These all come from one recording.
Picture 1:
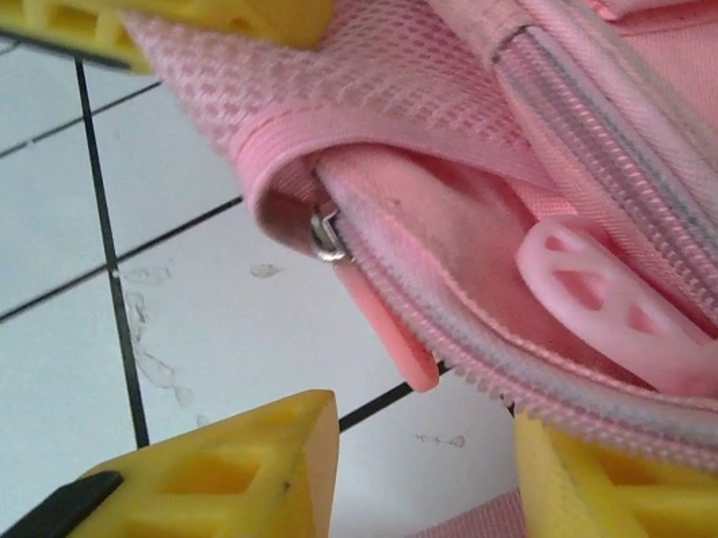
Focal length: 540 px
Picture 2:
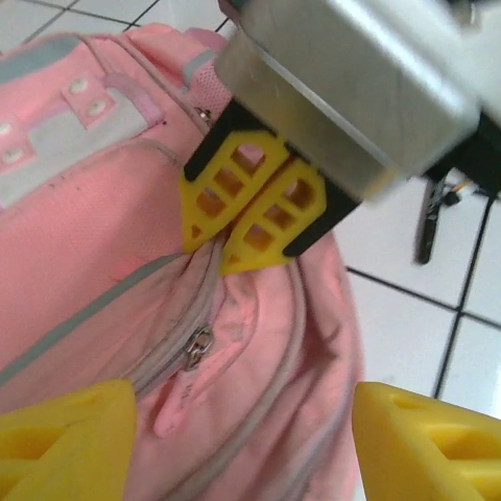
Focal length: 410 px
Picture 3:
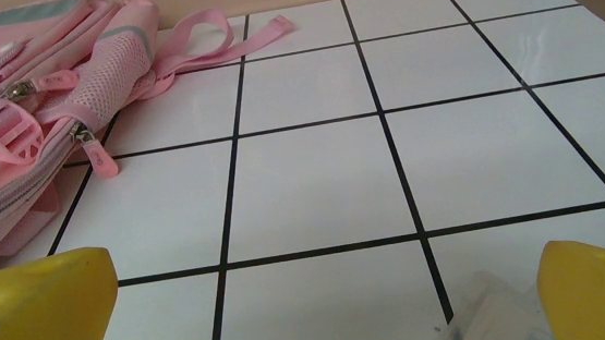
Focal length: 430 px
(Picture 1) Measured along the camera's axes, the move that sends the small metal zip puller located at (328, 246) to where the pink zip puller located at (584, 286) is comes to 1.4 inches right, 0.2 inches down and 0.4 inches back.
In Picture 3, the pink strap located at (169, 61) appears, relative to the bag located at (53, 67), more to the right.
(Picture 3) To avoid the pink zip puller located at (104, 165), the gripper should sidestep right.
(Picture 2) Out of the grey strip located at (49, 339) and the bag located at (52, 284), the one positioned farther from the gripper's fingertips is the bag.
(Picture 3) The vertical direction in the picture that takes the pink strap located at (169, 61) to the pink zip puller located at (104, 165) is down.
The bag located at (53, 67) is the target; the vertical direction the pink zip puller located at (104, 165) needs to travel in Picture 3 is up.
